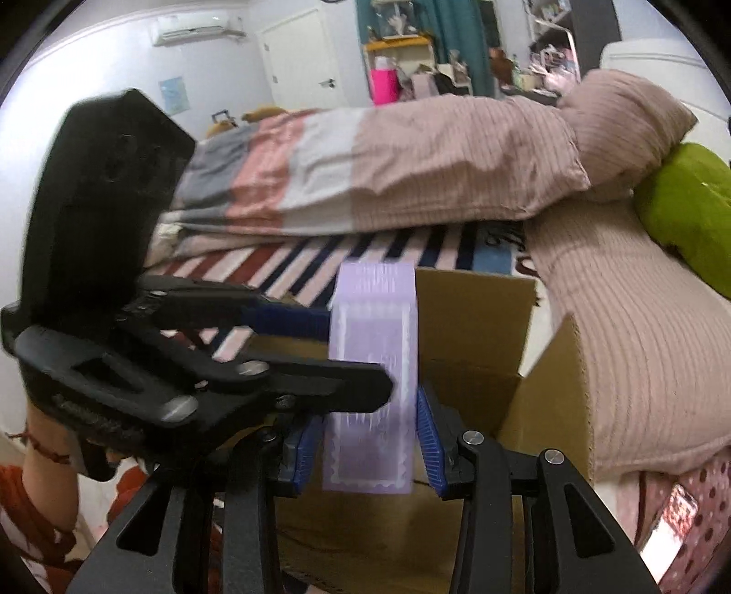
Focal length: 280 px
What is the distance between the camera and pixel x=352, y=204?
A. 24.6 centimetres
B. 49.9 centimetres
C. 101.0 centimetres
B
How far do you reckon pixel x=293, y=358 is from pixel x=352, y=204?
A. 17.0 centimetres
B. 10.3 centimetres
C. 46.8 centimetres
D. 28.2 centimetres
C
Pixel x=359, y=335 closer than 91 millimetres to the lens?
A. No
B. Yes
A
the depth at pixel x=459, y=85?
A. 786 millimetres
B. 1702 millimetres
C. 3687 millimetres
B
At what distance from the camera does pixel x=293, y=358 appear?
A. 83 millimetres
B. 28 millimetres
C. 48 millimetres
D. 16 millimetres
A
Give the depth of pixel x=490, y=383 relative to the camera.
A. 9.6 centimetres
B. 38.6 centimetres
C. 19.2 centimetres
C
